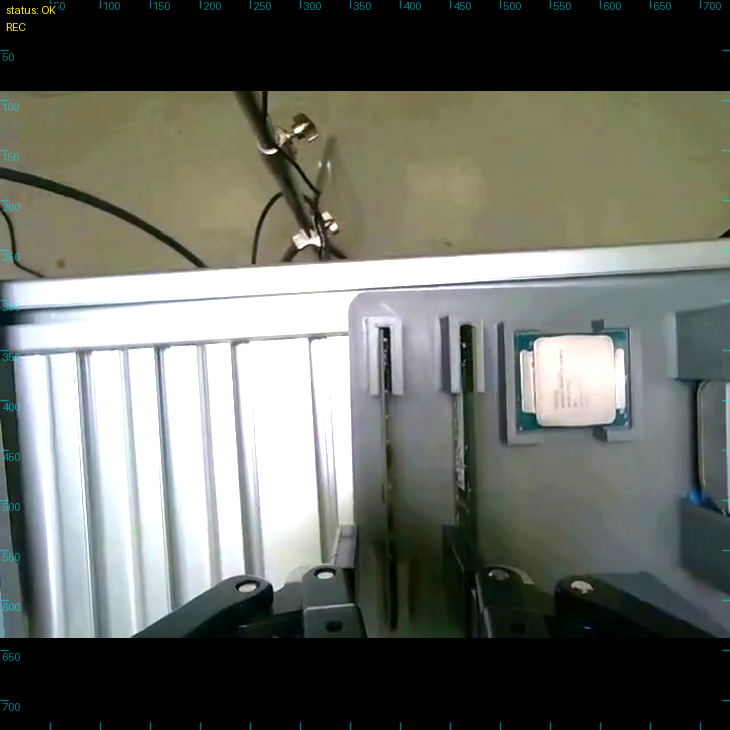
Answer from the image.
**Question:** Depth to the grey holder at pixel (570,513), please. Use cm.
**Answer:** I'd say 22.2 cm.

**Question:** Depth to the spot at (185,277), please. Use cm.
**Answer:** 22.7 cm from the camera.

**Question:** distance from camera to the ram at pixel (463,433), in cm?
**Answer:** The ram at pixel (463,433) sits about 20.6 cm away.

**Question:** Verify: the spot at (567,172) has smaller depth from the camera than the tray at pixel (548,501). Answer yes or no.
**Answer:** no

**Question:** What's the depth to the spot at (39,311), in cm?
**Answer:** That's 22.8 cm.

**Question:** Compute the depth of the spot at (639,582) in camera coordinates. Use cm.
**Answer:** Roughly 21.4 cm.

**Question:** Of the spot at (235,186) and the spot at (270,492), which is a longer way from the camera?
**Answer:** That's the spot at (235,186).

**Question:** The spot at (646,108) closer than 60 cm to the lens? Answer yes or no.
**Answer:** no

